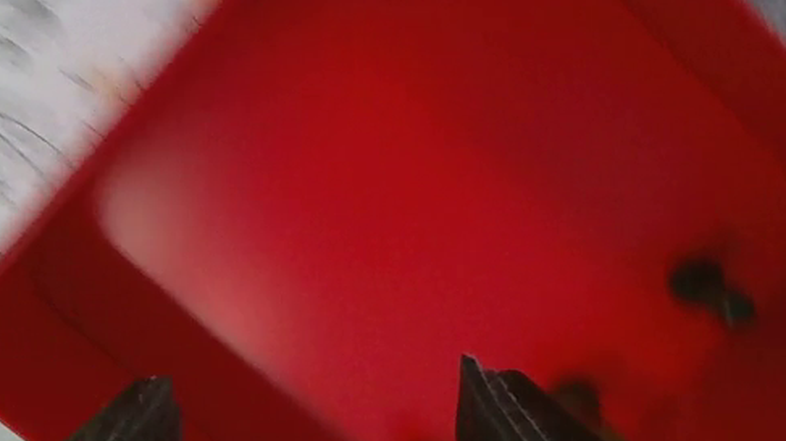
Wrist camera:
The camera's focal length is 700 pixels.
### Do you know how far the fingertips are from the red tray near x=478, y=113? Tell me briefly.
Distance is 5.1 in.

